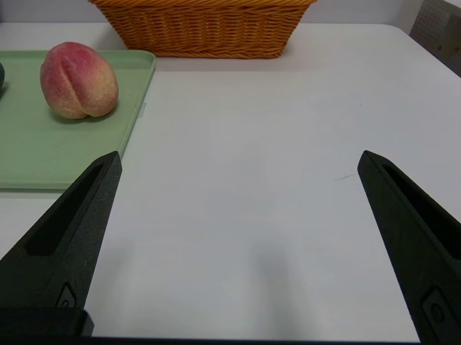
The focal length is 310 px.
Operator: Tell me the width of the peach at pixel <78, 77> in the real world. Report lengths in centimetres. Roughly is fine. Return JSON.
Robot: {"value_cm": 7}
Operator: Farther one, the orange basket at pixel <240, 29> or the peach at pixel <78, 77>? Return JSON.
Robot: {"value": "orange basket"}
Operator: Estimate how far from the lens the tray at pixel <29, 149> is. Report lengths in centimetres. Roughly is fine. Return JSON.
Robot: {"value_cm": 29}
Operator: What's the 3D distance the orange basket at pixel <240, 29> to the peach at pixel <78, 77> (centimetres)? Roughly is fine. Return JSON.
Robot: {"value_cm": 23}
